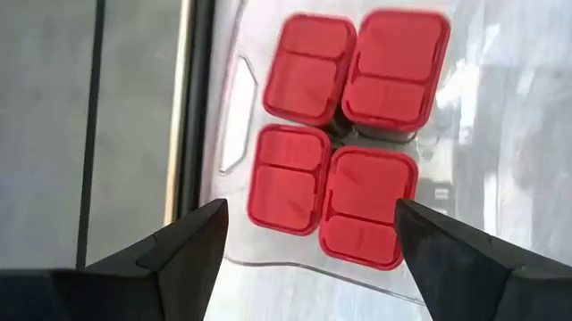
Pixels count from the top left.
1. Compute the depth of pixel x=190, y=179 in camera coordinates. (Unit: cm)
29.4
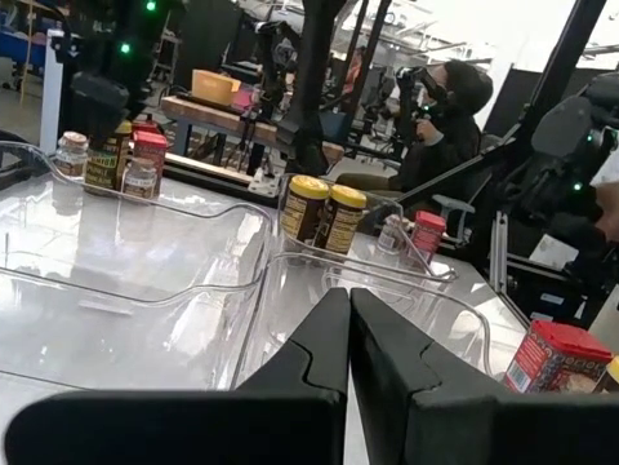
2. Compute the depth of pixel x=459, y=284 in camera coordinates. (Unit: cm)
66.8
